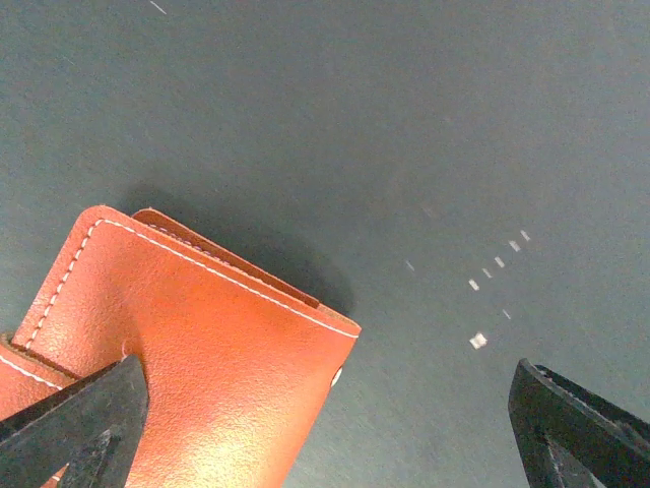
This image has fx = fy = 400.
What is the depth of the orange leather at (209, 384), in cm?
10.2
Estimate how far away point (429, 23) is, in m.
0.130
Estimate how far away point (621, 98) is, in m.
0.155
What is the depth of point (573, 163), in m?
0.151
